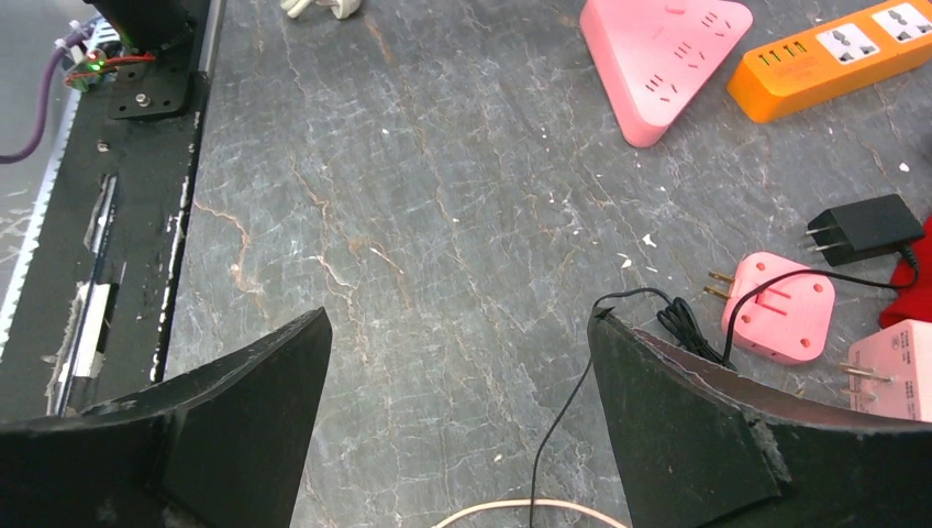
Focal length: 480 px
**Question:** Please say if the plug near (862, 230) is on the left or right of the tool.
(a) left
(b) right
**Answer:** b

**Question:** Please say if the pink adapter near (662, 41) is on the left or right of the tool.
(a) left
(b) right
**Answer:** b

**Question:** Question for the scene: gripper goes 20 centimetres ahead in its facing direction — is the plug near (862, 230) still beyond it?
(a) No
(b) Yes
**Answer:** a

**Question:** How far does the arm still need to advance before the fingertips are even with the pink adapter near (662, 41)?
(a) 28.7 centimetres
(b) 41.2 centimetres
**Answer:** a

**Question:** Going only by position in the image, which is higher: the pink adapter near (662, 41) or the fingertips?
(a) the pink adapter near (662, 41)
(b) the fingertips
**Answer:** a

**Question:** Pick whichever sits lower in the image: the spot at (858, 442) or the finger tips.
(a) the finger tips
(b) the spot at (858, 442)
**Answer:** b

